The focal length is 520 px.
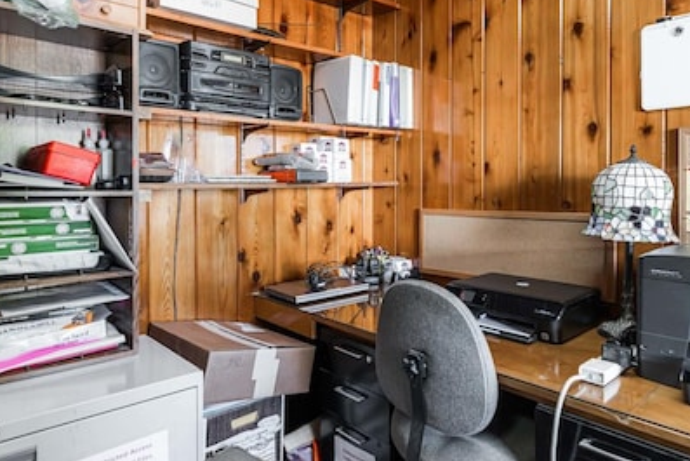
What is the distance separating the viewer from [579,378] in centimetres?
125

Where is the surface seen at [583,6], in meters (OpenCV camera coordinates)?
(0.90, -0.85, 1.86)

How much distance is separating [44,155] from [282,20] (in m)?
1.24

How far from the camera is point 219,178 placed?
2.08 m

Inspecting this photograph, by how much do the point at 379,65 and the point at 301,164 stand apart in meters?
0.60

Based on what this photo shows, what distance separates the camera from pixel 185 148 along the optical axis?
2156 mm

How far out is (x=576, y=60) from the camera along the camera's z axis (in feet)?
6.21

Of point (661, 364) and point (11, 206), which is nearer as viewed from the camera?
point (661, 364)

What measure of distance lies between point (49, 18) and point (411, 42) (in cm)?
158

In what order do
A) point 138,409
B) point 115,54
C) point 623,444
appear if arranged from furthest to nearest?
point 115,54 → point 138,409 → point 623,444

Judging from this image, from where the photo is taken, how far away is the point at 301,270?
8.30 feet

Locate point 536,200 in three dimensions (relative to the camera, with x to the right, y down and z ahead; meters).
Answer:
(0.78, -0.12, 2.06)

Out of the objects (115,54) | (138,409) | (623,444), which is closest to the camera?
(623,444)

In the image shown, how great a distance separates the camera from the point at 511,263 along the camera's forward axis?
2120 mm

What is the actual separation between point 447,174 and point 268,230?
86cm

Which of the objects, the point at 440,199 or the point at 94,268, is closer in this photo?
the point at 94,268

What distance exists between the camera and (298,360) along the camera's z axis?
6.36 feet

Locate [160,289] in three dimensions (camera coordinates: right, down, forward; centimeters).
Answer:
(-71, 23, 214)

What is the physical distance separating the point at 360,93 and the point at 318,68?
27 cm

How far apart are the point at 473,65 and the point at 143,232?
153 cm

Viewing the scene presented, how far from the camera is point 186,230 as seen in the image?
7.18ft

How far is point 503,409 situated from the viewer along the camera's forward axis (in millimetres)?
1559

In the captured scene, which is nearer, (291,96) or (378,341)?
(378,341)
